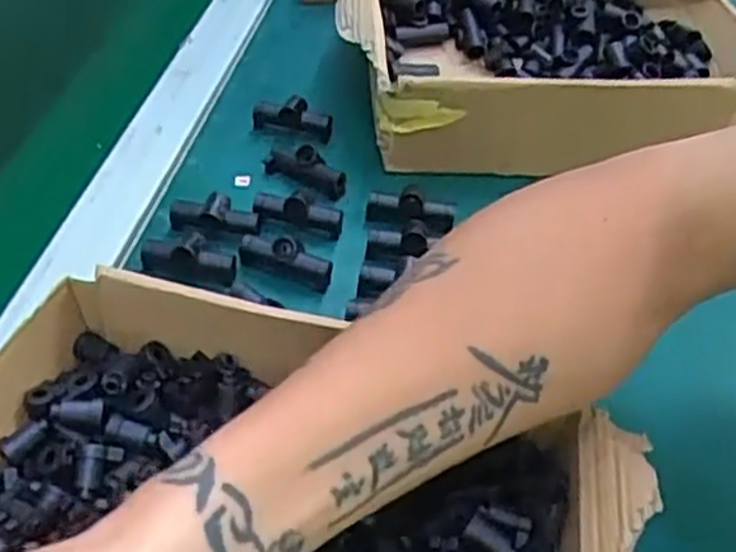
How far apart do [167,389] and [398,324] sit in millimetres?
127

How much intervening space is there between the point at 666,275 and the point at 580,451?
0.246 ft

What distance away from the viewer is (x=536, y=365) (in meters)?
0.279

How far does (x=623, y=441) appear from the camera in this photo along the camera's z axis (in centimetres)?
33.3

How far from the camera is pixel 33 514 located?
0.302m

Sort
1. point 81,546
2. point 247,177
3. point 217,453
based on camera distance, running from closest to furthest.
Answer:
point 81,546
point 217,453
point 247,177

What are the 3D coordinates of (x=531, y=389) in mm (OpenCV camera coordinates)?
(53, 36, 281)

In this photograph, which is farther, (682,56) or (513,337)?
(682,56)

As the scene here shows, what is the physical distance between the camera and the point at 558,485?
328 mm

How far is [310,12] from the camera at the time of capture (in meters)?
0.638

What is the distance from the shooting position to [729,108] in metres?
0.482

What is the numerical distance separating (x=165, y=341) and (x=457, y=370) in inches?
5.83

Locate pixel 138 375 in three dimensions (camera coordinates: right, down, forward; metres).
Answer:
(-0.095, 0.041, 0.348)

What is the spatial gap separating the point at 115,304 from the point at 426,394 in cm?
15.8

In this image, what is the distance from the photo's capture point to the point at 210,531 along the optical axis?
8.34 inches

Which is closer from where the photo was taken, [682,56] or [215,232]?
[215,232]

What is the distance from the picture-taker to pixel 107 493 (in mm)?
317

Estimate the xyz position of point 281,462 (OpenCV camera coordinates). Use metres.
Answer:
(-0.024, 0.051, 0.233)

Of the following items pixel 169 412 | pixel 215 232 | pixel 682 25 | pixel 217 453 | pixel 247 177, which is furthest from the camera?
pixel 682 25

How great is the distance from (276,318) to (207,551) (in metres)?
0.139

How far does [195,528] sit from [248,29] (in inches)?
18.70

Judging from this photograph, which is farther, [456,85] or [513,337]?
[456,85]

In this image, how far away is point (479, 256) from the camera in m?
0.291
